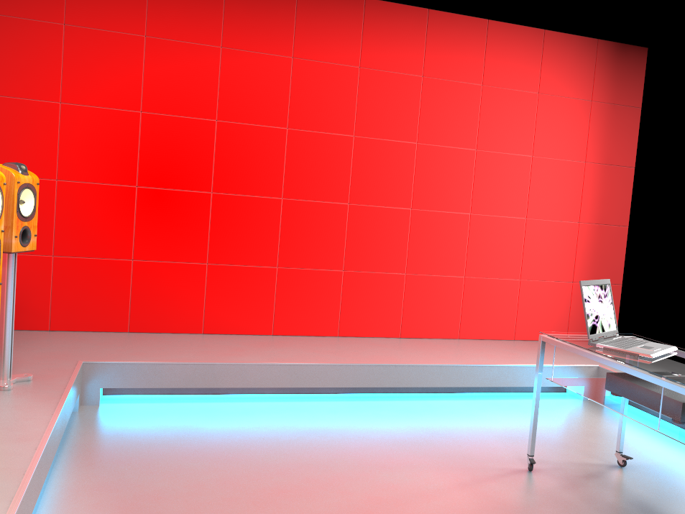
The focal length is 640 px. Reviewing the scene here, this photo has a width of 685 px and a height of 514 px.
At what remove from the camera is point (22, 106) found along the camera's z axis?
13.3 ft

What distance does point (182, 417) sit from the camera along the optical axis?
3.52 m

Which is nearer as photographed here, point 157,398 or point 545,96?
point 157,398

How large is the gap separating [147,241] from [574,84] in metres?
3.56

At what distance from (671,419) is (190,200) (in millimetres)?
3179

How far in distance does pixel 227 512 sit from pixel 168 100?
2.84m

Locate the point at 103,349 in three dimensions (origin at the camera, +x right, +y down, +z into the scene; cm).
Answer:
(-145, 56, 386)

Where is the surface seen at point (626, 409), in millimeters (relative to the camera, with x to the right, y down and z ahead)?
(1173, 629, 2641)

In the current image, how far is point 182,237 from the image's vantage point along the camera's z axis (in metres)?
4.42

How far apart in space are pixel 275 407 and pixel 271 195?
1.54 meters

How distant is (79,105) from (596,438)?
3819 millimetres

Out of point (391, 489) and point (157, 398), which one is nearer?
point (391, 489)

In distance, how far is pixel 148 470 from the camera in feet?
9.22

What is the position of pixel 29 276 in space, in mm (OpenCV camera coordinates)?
(-2046, 127, 4168)

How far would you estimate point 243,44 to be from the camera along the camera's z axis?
440cm

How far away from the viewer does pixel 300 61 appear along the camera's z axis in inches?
178

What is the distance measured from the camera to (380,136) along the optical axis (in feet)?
15.6

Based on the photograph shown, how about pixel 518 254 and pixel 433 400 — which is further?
pixel 518 254

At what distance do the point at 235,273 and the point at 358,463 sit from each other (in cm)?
190

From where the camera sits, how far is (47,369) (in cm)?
336

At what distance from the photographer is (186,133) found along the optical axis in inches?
171

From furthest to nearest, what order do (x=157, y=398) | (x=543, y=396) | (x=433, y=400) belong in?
(x=543, y=396)
(x=433, y=400)
(x=157, y=398)

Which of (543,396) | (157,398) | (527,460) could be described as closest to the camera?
(527,460)
